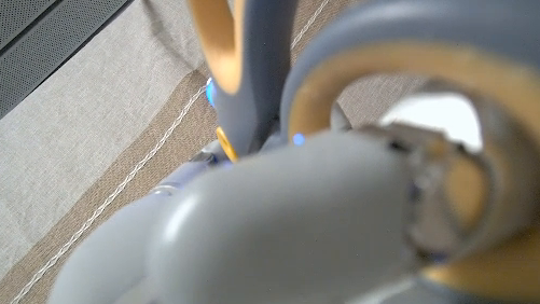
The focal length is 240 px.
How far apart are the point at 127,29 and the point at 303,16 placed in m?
0.450

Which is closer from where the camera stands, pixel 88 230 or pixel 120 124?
pixel 88 230

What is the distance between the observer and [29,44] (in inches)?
44.62

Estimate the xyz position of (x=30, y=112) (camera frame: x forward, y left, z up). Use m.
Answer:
(0.585, 0.568, 0.084)

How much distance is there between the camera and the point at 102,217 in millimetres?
505

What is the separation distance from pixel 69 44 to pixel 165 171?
3.905 ft

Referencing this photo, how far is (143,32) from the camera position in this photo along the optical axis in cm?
62.3

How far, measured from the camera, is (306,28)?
2.013 feet

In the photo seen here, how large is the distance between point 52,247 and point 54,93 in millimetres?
338

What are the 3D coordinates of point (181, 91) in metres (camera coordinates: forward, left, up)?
(0.574, 0.207, 0.129)

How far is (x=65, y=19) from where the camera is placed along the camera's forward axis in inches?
46.42

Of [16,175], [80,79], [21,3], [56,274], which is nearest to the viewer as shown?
[56,274]

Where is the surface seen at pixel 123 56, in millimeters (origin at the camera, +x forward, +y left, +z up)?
(618, 365, 217)

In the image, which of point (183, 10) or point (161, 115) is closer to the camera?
point (161, 115)

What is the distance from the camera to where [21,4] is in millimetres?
1041

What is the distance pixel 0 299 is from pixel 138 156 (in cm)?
35.2

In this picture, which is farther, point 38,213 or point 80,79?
point 80,79

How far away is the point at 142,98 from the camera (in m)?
0.580

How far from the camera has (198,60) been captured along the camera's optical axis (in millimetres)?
607

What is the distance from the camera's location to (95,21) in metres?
1.278

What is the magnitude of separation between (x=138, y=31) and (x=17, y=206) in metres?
0.452

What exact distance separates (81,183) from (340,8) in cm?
71.6

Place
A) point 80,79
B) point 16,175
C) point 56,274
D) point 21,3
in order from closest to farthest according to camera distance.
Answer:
point 56,274 < point 16,175 < point 80,79 < point 21,3
